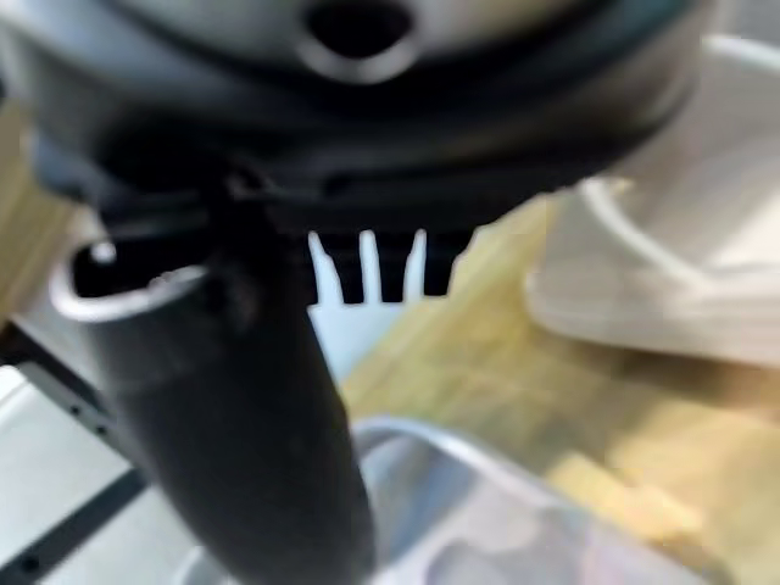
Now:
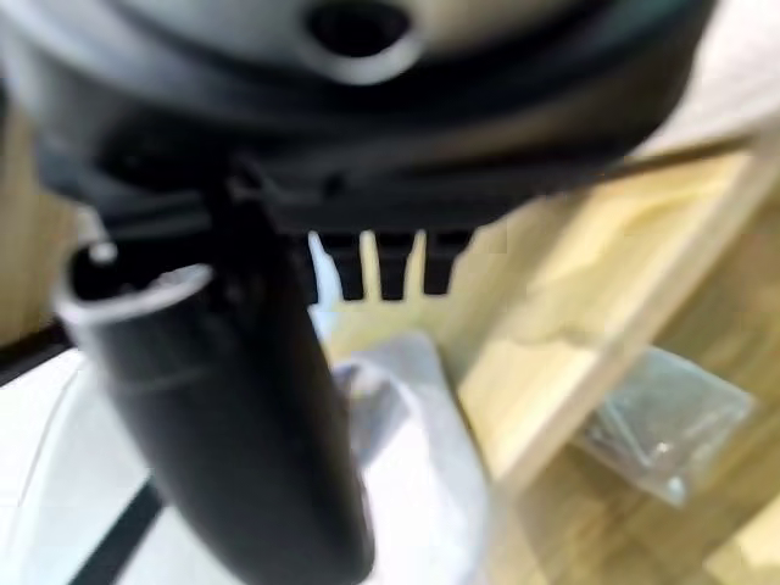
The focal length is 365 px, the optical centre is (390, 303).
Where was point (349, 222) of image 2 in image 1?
on the gripper
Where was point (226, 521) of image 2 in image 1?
on the gripper
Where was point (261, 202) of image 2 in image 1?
on the gripper
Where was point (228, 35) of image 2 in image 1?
on the gripper
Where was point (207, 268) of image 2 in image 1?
on the gripper
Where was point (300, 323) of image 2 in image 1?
on the gripper
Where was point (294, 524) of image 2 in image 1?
on the gripper
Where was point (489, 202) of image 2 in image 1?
on the gripper
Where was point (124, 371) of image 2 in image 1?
on the gripper
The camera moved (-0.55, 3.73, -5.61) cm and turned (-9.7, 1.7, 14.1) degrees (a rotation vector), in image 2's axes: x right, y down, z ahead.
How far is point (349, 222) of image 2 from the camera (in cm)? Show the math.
Match in image 1: it moves with the camera, so can't triangulate
Depth ≈ 6.6 cm
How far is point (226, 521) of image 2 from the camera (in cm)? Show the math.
Match in image 1: it moves with the camera, so can't triangulate
Depth ≈ 6.4 cm
